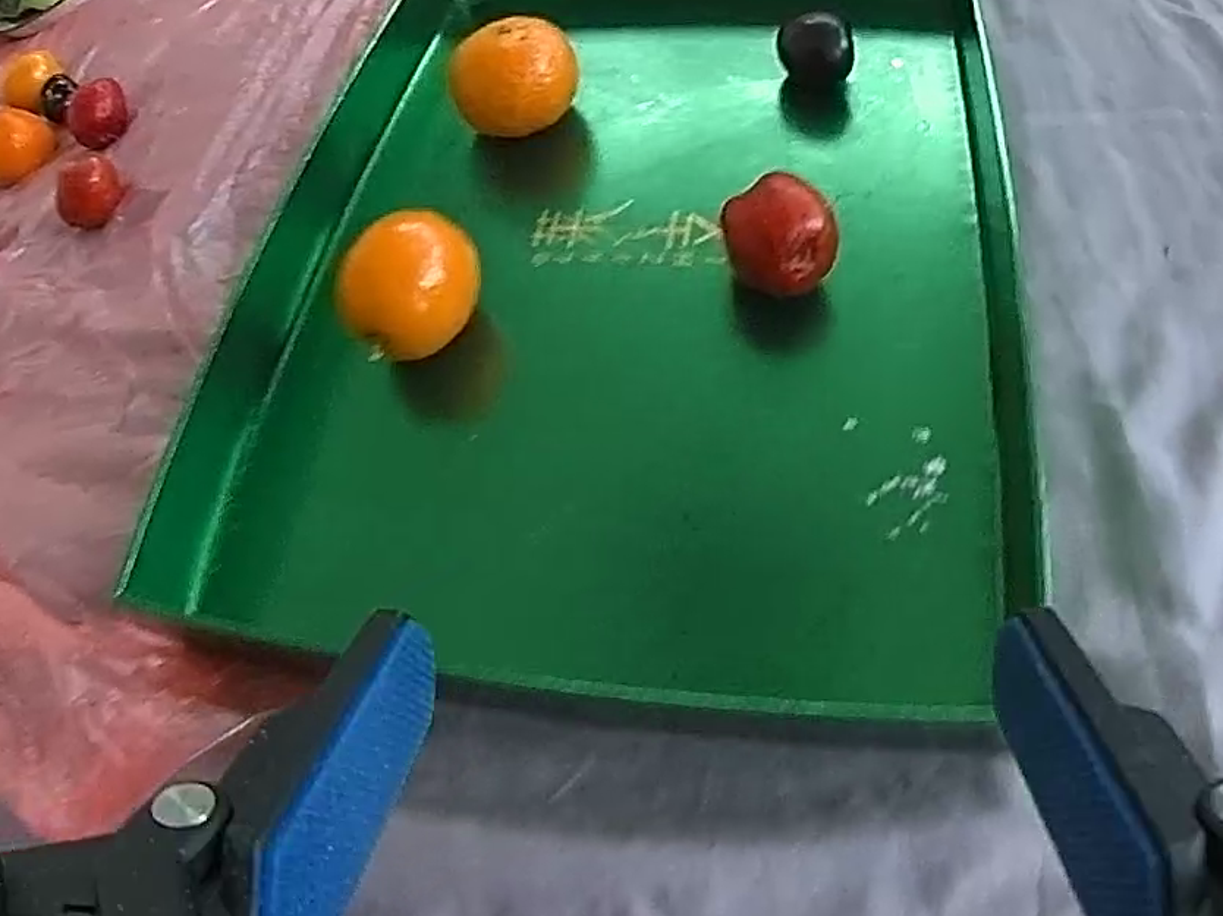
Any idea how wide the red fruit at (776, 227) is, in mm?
about 30 millimetres

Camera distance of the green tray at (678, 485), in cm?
about 22.6 centimetres

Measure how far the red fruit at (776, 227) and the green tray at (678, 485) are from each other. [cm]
about 7.2 centimetres

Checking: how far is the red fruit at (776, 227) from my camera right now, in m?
about 0.236 metres

